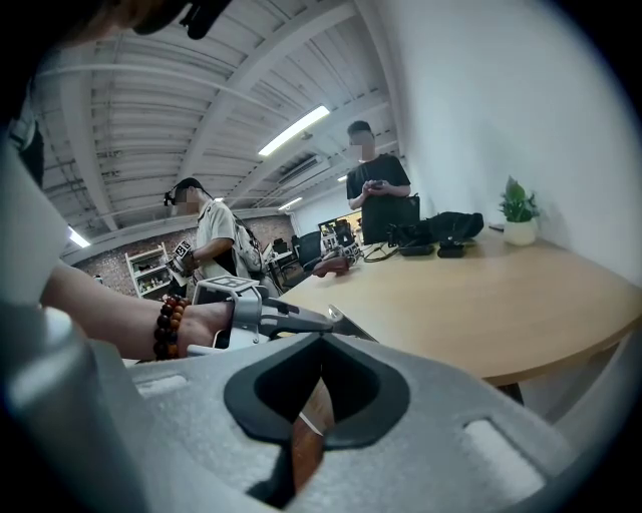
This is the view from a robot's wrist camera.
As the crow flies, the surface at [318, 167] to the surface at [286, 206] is 1.87 m.
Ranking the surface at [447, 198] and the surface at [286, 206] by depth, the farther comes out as the surface at [286, 206].
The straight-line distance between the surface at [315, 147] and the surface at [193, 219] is 3.93 m.
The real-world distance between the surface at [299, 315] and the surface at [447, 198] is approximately 1.63 m.
